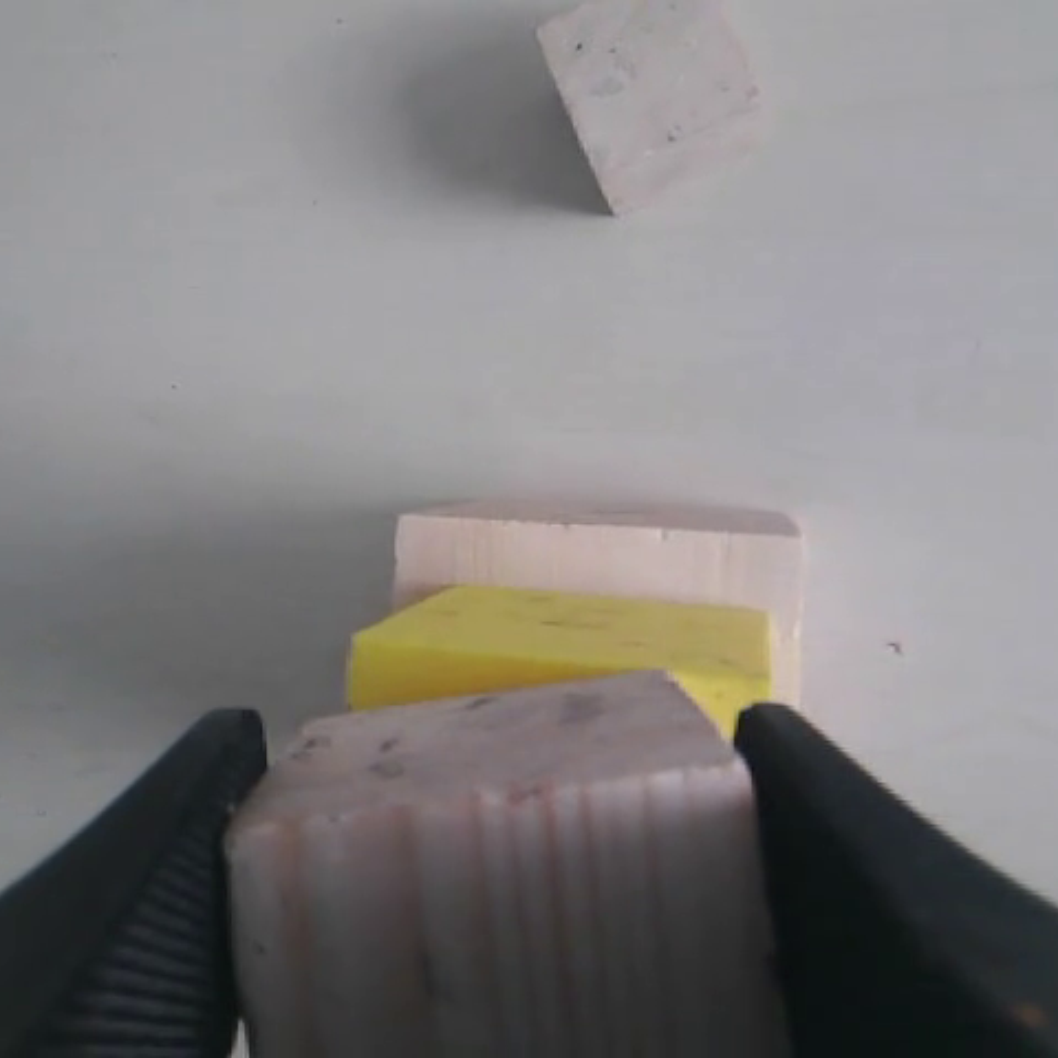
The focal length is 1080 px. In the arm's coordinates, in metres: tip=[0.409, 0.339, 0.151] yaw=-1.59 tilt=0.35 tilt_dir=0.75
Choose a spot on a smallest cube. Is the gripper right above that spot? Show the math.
Smallest cube: at (653, 76)
Where the gripper would land: (499, 790)
Error right in the image ≈ 0.002 m
Error up in the image ≈ 0.112 m
Image right, in the arm's axes = (cos(yaw), sin(yaw)) = (cos(-1.59), sin(-1.59)) = (-0.019, -1.000)
Image up, in the arm's axes = (-sin(yaw), cos(yaw)) = (1.000, -0.019)
Move = error right · image right + error up · image up = 0.002 · (-0.019, -1.000) + 0.112 · (1.000, -0.019) = (0.112, -0.004) m
Goal = tip + move = (0.409, 0.339) + (0.112, -0.004) = (0.521, 0.335) m
Length of the move = √(0.112² + (-0.004)²) = 0.112 m
Lined up (within 0.02 m)? 0.112 ≥ 0.02, so no
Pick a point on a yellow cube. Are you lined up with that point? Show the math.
Yellow cube: at (472, 640)
Where the gripper would land: (499, 790)
Error right in the image ≈ -0.013 m
Error up in the image ≈ 0.006 m
Image right, in the arm's axes = (cos(yaw), sin(yaw)) = (cos(-1.59), sin(-1.59)) = (-0.019, -1.000)
Image up, in the arm's axes = (-sin(yaw), cos(yaw)) = (1.000, -0.019)
Move = error right · image right + error up · image up = -0.013 · (-0.019, -1.000) + 0.006 · (1.000, -0.019) = (0.006, 0.013) m
Goal = tip + move = (0.409, 0.339) + (0.006, 0.013) = (0.415, 0.352) m
Length of the move = √(0.006² + 0.013²) = 0.014 m
Lined up (within 0.02 m)? 0.014 < 0.02, so yes
